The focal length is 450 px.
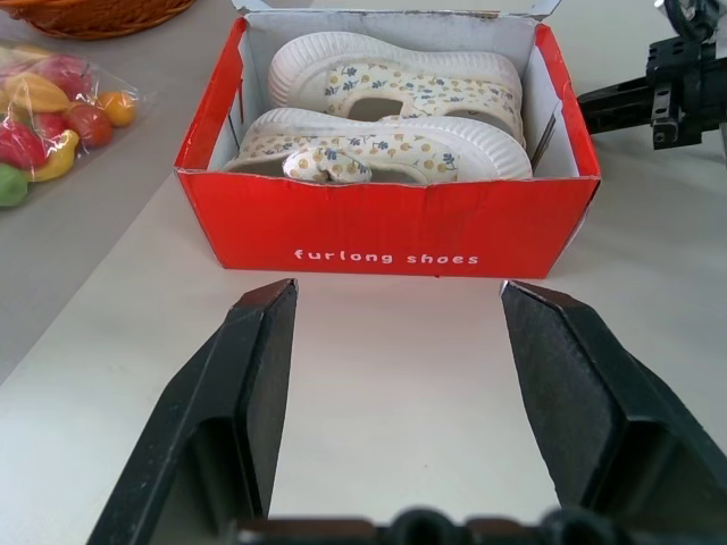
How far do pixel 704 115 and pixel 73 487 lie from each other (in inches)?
14.93

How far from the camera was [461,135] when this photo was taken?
228mm

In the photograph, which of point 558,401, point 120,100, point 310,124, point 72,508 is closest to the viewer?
point 558,401

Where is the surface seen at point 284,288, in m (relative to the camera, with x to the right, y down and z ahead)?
(-0.016, 0.003, 0.092)

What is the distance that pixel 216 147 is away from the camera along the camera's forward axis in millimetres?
246

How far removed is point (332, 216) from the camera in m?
0.22

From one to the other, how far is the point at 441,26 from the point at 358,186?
0.514 ft

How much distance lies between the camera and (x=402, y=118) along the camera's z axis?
24.7 cm

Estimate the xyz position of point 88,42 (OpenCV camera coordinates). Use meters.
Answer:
(-0.262, -0.217, 0.419)

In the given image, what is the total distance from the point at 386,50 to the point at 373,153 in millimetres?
100

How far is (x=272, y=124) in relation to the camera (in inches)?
10.12

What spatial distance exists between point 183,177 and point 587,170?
0.19 m

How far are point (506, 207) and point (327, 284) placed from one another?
107 millimetres

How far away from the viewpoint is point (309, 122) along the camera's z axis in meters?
0.25

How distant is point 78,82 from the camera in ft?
1.06

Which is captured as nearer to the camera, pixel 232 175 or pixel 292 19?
pixel 232 175

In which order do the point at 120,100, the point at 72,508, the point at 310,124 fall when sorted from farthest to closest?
the point at 120,100, the point at 310,124, the point at 72,508

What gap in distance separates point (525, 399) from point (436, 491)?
0.14 meters

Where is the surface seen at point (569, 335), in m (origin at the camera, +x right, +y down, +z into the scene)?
(0.033, 0.010, 0.073)

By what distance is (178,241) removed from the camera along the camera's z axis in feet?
0.92

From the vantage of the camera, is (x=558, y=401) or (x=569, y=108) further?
(x=569, y=108)

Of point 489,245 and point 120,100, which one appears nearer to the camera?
point 489,245

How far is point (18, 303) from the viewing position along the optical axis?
0.26 meters
